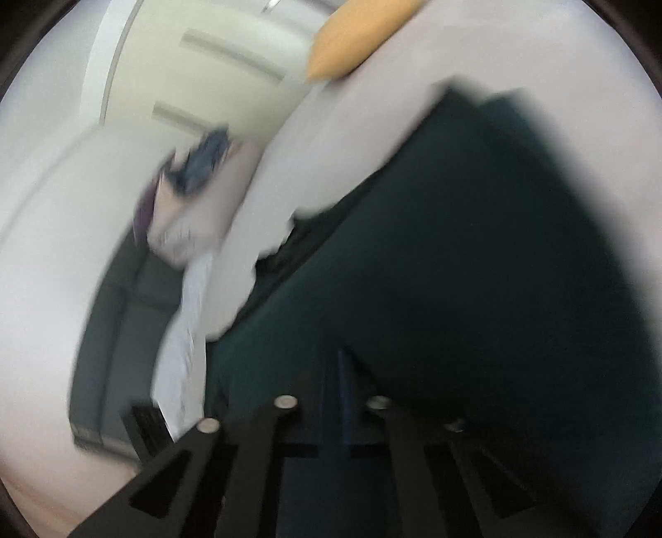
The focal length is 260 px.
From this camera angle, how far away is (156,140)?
5.220 feet

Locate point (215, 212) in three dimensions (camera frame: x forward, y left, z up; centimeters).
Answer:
(102.9, 51.8, 32.5)

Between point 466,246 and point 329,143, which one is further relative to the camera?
point 329,143

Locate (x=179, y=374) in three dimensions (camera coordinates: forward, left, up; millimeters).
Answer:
(844, 604, -357)

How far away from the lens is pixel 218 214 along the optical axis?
3.405 ft

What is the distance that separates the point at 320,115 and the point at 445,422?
0.590 m

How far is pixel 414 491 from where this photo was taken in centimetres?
4.3

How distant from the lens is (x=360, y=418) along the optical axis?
0.077 m

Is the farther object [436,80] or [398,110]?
[398,110]

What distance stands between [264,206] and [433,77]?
492 mm

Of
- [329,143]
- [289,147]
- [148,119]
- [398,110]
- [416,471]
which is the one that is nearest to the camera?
[416,471]

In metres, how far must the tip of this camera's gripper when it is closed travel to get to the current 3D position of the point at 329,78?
0.558

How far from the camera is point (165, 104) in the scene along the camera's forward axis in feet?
4.386

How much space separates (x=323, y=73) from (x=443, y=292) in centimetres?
53.0

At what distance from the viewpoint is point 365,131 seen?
25.8 cm

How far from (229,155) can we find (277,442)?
4.353 ft

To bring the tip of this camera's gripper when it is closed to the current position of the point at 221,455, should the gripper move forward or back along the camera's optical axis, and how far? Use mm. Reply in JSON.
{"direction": "back", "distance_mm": 68}

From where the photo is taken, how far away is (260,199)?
658 millimetres

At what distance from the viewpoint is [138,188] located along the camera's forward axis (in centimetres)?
143.6

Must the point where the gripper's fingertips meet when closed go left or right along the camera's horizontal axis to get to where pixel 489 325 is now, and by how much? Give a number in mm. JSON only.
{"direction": "right", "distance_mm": 64}

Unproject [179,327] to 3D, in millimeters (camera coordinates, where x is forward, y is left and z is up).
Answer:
(1005, 691, -197)

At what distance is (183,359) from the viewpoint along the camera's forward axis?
0.885 metres

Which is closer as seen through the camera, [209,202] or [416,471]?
[416,471]

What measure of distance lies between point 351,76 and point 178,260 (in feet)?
4.386

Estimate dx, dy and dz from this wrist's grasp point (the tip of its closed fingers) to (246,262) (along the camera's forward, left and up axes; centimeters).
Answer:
(39.7, 18.2, 8.3)

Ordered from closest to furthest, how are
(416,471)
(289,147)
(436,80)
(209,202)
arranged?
1. (416,471)
2. (436,80)
3. (289,147)
4. (209,202)
